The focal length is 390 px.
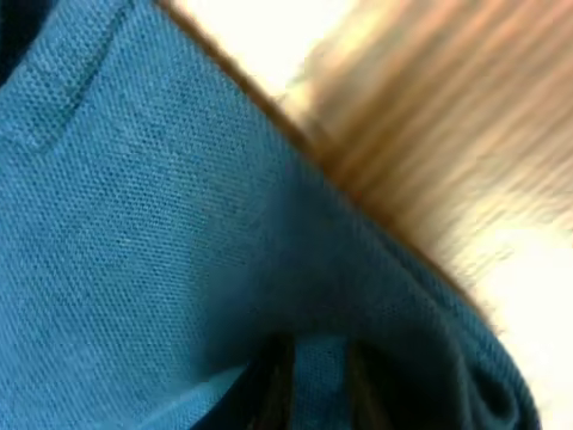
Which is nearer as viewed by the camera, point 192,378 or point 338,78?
point 338,78

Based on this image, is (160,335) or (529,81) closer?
(529,81)

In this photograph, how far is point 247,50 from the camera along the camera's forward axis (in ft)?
0.259

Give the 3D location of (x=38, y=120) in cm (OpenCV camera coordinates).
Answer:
(-5.1, -2.0, 8.4)

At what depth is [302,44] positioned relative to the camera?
0.076 metres

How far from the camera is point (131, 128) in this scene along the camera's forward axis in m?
0.085

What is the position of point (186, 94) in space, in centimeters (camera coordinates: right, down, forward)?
(-2.1, -2.5, 8.3)

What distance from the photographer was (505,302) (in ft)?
0.280

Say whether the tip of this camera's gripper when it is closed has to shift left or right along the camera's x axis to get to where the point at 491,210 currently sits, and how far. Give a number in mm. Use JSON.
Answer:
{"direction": "right", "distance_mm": 36}

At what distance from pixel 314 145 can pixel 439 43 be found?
3.1cm

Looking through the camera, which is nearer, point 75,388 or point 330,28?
point 330,28

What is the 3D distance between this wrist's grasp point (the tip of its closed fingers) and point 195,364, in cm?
3.0

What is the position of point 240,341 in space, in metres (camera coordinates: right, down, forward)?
(-0.011, 0.030, 0.093)

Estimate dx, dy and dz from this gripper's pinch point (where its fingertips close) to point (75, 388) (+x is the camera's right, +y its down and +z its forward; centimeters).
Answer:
(-5.9, 0.7, 0.3)

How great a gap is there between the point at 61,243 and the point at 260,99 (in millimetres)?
55

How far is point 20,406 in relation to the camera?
9.9 centimetres

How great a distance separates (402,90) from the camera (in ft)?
0.248

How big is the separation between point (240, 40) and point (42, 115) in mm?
44

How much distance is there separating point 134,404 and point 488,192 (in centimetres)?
9.8

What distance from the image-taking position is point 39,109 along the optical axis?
8.4 cm

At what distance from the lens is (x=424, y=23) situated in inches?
2.81

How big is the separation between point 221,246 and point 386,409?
0.161 ft

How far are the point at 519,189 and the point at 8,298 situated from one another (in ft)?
0.381

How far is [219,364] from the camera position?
0.096 metres
